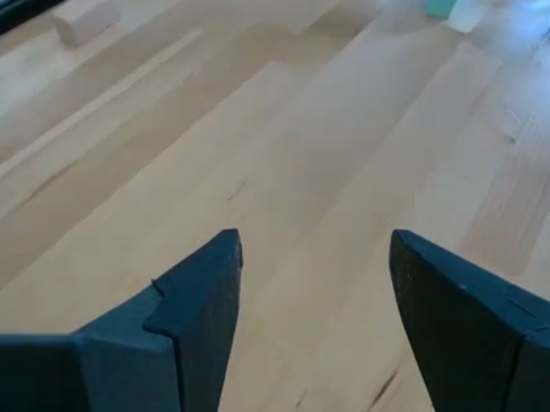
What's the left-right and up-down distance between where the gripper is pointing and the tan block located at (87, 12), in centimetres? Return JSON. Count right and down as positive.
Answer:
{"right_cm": -19.6, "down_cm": -6.8}
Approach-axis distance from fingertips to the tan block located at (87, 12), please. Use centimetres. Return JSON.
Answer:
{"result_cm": 36.2}
